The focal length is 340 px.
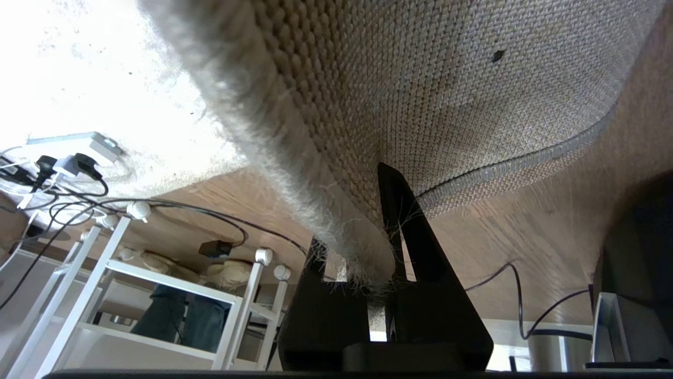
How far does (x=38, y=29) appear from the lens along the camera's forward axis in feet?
1.27

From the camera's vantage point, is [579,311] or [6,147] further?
[579,311]

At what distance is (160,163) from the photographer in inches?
25.23

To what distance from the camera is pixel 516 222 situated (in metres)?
0.60

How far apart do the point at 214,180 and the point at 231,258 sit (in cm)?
60.9

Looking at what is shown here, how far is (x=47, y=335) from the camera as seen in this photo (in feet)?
3.02

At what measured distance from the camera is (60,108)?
20.95 inches

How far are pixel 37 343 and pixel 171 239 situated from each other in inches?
16.93

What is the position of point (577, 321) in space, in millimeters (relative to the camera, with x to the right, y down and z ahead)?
(739, 391, 1051)

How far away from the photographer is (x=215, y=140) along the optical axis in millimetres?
534

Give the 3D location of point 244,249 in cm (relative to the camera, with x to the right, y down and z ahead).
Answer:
(-29.8, 17.2, 109.2)

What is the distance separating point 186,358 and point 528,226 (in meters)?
0.92

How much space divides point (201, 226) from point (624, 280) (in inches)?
36.51

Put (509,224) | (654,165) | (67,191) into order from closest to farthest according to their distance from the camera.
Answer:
1. (654,165)
2. (509,224)
3. (67,191)

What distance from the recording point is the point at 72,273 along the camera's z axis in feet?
3.08

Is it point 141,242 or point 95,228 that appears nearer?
point 95,228

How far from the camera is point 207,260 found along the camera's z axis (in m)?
1.33

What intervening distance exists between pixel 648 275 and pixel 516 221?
0.24 metres

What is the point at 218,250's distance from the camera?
3.540ft

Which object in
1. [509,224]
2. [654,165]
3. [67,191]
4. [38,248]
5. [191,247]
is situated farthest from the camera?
[38,248]

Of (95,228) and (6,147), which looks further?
(95,228)

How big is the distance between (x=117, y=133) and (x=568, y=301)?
111.8 centimetres

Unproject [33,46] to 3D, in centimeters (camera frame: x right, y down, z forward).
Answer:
(-37.1, -18.1, 41.4)
